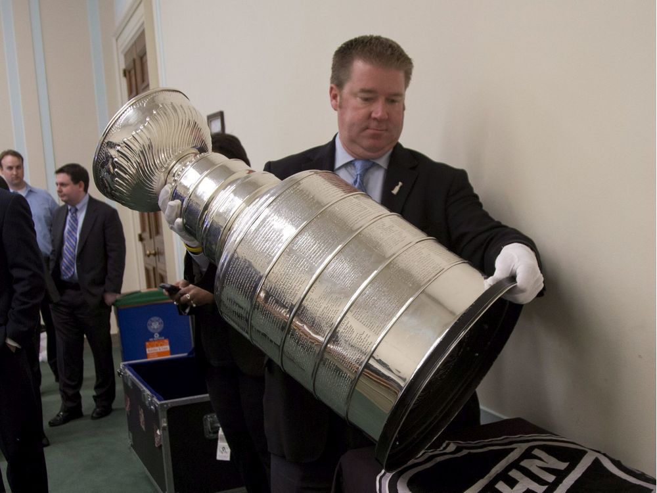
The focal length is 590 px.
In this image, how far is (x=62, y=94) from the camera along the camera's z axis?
504 cm

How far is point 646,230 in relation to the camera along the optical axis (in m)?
0.93

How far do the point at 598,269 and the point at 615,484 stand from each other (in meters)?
0.37

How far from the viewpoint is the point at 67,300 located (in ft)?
10.4

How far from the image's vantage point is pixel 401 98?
116cm

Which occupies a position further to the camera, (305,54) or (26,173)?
(26,173)

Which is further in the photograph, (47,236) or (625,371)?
(47,236)

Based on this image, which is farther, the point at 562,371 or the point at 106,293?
the point at 106,293

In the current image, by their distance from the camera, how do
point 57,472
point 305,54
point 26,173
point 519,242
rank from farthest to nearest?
1. point 26,173
2. point 57,472
3. point 305,54
4. point 519,242

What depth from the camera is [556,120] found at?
1081mm

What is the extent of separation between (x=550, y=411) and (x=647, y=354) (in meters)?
0.28

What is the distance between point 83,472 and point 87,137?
345 cm

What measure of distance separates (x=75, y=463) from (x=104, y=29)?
3.81 meters

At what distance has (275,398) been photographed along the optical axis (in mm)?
1076

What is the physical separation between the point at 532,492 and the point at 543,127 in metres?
0.66

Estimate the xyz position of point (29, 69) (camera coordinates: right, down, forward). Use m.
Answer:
(-2.45, -1.45, 4.88)

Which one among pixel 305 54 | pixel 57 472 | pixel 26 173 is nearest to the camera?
pixel 305 54

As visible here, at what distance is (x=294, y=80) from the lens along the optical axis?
214 cm

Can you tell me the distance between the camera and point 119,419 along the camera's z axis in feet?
10.3

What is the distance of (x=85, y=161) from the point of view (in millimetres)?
5164

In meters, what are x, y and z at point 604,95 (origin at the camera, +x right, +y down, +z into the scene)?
(0.45, -0.25, 0.98)

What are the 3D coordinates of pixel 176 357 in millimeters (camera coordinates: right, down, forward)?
(-639, 468, 2496)
